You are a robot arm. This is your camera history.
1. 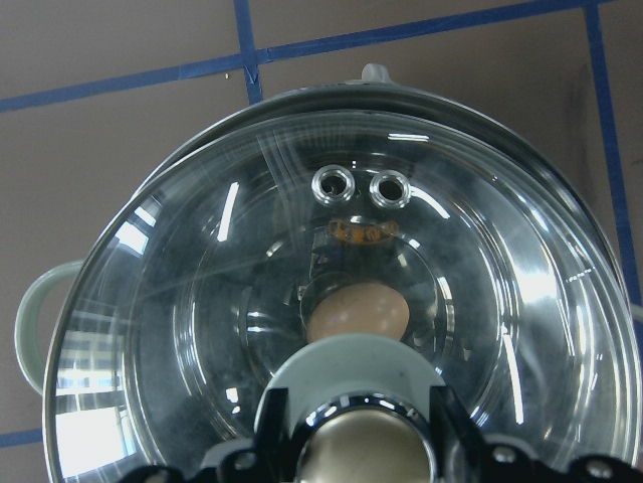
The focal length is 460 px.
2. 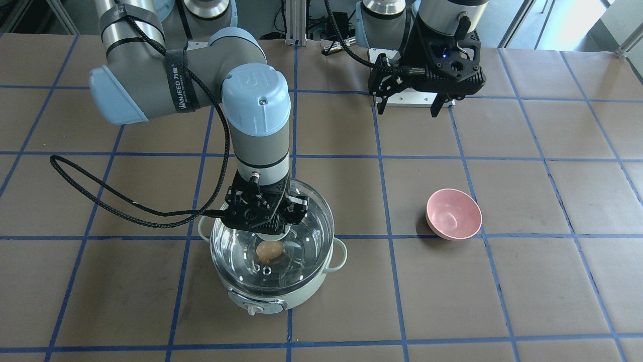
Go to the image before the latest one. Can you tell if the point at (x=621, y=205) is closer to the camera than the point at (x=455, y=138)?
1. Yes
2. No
2
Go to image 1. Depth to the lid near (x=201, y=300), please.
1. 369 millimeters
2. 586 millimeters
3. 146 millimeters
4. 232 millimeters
4
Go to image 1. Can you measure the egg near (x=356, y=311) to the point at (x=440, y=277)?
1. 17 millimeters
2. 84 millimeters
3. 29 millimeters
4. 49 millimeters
4
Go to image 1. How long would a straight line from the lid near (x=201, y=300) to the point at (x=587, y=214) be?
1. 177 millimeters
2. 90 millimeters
1
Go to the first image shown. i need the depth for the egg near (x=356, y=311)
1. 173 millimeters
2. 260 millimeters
2
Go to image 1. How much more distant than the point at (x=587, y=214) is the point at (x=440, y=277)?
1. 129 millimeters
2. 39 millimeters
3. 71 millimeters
3
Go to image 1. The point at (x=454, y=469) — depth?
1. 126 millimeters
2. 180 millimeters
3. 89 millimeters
1
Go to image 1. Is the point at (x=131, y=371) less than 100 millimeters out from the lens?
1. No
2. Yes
1
